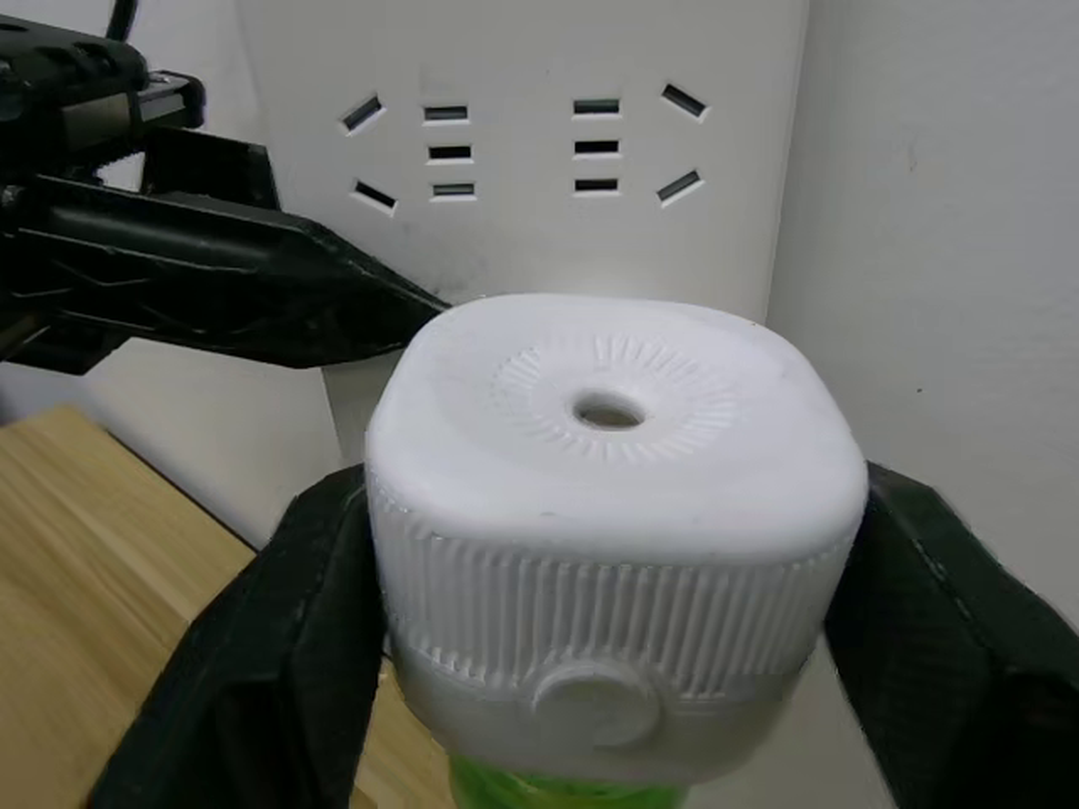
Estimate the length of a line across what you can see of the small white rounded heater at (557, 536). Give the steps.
True size ≈ 5.0 cm
Edge pixels: (375, 524), (845, 555)
Apparent size = sqrt((845 - 375)^2 + (555 - 524)^2) = 471 px
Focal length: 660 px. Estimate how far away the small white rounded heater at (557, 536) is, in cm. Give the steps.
Depth = focal length * true size / apparent size = 660 * 5.0 / 471 = 7.0 cm
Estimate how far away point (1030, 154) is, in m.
0.12
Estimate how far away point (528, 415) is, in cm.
7.7
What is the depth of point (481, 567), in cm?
6.4
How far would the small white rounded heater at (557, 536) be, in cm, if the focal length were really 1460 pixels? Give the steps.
Depth = focal length * true size / apparent size = 1460 * 5.0 / 471 = 15.5 cm
